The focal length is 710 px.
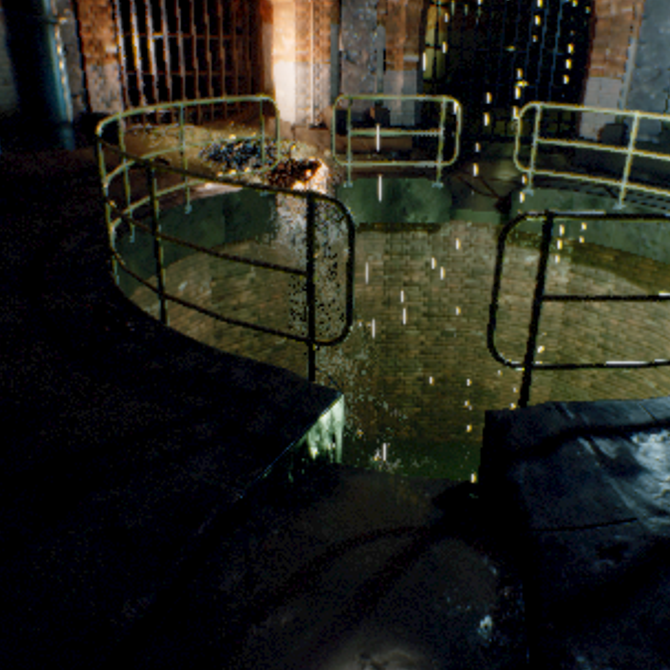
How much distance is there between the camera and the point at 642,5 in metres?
12.3

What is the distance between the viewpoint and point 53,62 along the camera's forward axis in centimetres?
1064

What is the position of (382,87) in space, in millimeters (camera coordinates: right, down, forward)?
(996, -4773, 13951)

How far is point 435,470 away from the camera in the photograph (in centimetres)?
1364

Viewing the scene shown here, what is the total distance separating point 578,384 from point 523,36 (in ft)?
62.8

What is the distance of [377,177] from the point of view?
36.8ft

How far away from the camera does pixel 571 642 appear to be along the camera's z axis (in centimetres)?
272

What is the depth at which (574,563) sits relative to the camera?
10.3ft

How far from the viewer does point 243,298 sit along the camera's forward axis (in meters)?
11.1

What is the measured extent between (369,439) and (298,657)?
417 inches

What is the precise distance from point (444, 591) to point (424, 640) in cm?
31

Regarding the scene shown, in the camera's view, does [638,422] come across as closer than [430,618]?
No

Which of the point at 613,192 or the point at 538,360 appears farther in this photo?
the point at 538,360

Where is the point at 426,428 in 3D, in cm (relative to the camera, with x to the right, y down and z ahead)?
(180, 184, 1328)

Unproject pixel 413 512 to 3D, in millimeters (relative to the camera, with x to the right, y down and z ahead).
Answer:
(461, 1025, 3945)

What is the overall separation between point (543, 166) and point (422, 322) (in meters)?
3.82

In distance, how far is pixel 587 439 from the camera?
4010 mm

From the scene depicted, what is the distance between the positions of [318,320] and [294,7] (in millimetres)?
5834

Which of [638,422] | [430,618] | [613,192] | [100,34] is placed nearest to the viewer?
[430,618]

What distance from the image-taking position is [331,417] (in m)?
4.59

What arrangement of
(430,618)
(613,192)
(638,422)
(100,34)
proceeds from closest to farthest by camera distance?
1. (430,618)
2. (638,422)
3. (613,192)
4. (100,34)

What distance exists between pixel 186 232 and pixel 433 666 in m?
7.46

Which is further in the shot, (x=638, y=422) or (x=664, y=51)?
(x=664, y=51)
